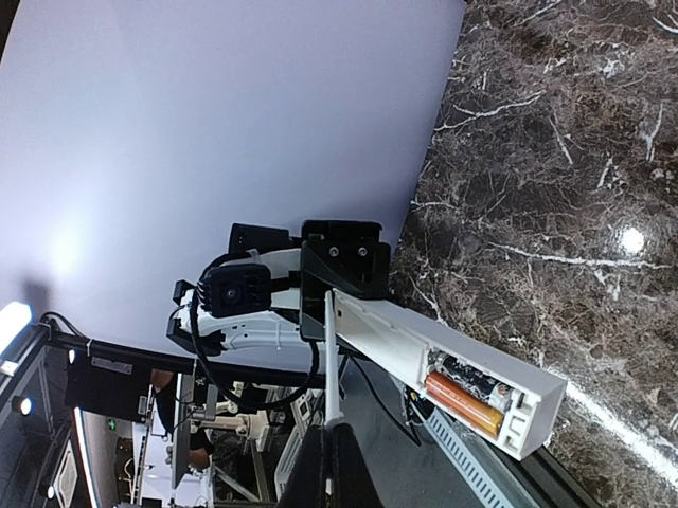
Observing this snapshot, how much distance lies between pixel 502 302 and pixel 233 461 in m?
3.852

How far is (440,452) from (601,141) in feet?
1.616

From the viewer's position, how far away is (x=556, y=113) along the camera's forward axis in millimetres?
404

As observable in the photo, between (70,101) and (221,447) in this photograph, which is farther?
(221,447)

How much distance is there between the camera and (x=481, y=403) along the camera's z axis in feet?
0.408

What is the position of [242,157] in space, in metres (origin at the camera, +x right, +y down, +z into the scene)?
(-0.164, -0.185, 0.659)

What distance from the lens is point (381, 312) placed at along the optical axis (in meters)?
0.188

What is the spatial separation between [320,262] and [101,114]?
0.584 m

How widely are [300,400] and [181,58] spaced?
3.078 ft

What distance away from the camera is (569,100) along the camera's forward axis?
0.384m

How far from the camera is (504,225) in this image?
0.481 meters

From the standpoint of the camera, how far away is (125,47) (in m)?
0.524

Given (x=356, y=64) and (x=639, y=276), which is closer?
(x=639, y=276)

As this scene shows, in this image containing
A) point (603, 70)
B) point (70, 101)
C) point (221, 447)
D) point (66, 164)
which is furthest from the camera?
point (221, 447)

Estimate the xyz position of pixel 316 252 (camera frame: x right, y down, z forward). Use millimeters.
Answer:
(-9, -2, 253)

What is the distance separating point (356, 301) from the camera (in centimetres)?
20.9

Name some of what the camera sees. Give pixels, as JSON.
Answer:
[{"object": "strip", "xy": [332, 349]}]

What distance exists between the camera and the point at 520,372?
118 mm
